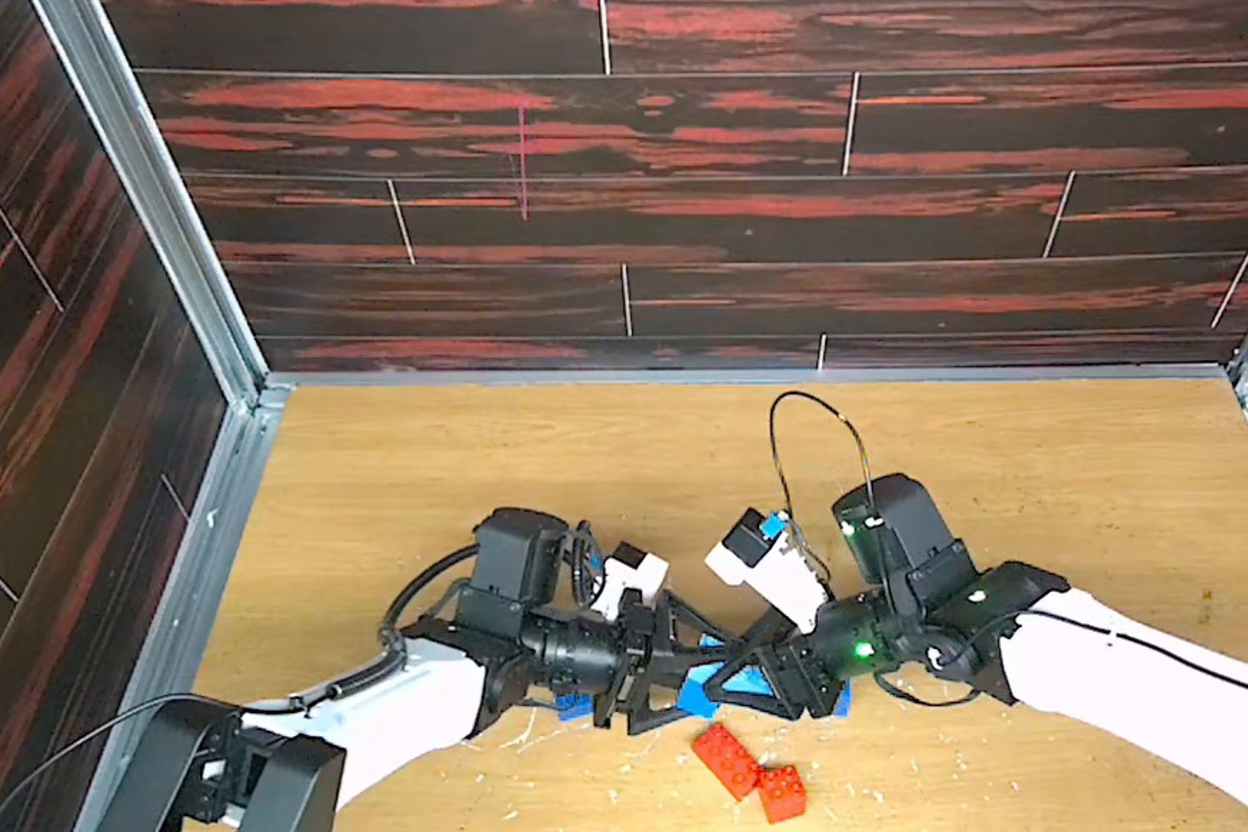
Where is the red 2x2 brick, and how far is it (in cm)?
(784, 794), 87.3 cm
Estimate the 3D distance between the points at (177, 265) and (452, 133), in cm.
34.4
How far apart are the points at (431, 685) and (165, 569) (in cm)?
63.6
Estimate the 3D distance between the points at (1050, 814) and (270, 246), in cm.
95.0
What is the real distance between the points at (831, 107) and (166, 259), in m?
0.697
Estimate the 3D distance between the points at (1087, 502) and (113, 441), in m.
0.978
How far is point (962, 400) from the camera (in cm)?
120.5
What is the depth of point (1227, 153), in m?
1.014
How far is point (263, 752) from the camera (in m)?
0.507
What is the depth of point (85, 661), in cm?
96.0
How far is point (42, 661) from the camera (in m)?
0.896
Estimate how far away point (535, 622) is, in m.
0.771
